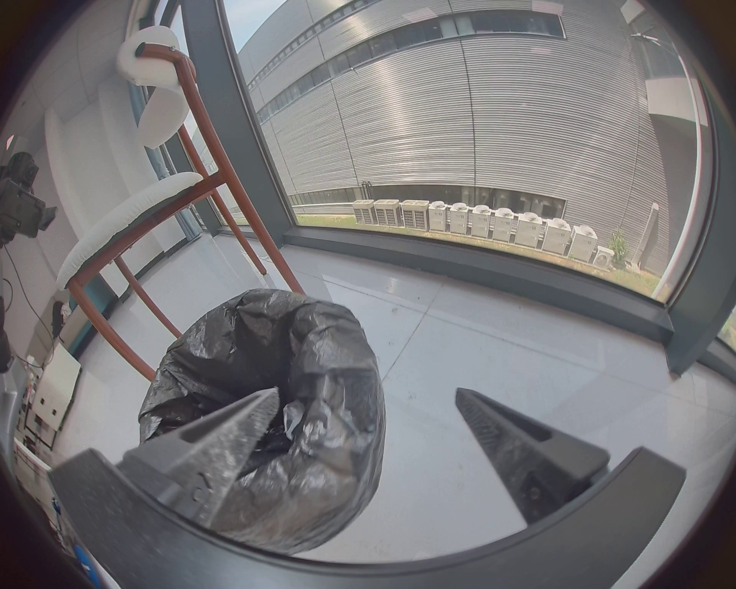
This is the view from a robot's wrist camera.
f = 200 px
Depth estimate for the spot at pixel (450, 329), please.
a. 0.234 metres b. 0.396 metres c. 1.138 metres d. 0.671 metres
b.
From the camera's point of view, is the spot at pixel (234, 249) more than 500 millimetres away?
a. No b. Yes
b.
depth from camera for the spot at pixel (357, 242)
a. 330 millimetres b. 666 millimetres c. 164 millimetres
b.
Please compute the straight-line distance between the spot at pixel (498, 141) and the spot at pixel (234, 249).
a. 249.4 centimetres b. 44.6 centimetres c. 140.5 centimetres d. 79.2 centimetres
c.
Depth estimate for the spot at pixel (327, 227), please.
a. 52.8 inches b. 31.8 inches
b.
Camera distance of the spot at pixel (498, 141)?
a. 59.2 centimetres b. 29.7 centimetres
b.
